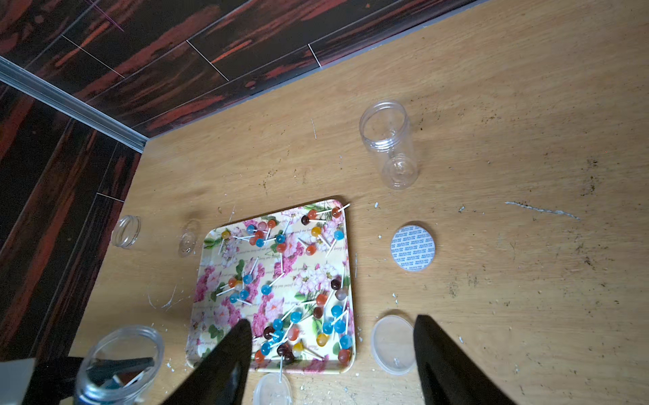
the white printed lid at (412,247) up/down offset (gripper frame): down by 87 millimeters
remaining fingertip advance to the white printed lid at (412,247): 167 millimeters
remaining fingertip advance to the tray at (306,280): 189 millimeters
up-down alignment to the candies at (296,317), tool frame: down by 189 millimeters
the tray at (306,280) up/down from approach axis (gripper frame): down by 163 millimeters
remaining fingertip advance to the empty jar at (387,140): 170 millimeters
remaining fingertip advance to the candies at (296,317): 152 millimeters
